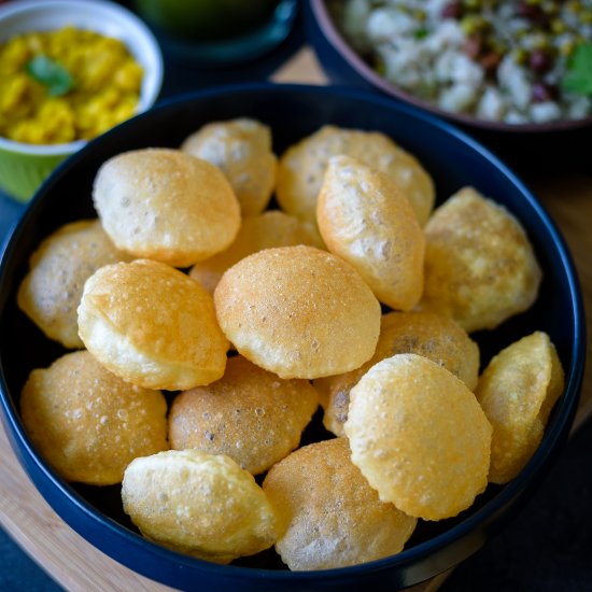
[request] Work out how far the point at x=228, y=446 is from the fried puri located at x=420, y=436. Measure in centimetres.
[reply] I'd say 7.1cm.
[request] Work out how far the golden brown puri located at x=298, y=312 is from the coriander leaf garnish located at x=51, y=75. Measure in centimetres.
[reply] I'd say 25.7cm.
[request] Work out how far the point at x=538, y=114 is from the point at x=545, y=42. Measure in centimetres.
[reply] I'd say 4.6cm.
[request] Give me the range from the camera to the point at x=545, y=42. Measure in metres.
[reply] The camera is 0.603m from the point at x=545, y=42.
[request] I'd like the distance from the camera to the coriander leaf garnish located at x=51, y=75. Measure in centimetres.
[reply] I'd say 60.9cm.
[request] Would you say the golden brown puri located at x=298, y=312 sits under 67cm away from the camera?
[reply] yes
